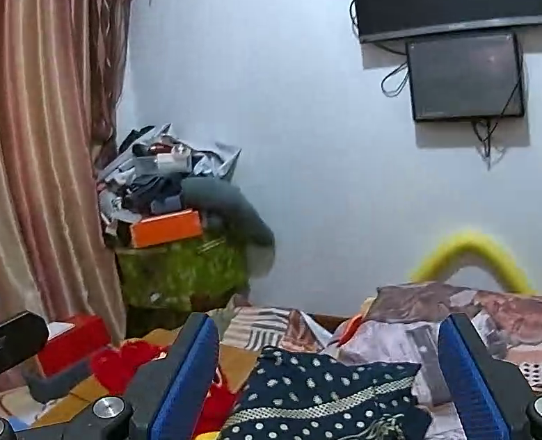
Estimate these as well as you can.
Please compare the surface at (460, 158) and the surface at (72, 87) and say which is nearer to the camera.
A. the surface at (72, 87) B. the surface at (460, 158)
Answer: B
What's the distance from my viewpoint to the surface at (322, 142)?
A. 1.67 m B. 1.10 m
Answer: A
Calculate the distance from the surface at (72, 87) to the surface at (322, 142).
A. 1.14 m B. 0.66 m
Answer: A
Depth estimate for the surface at (195, 112), please.
A. 1.98 m B. 1.03 m
Answer: A
What depth would a depth sensor at the camera report for the surface at (190, 129)?
A. 4.00 m B. 2.02 m
Answer: B
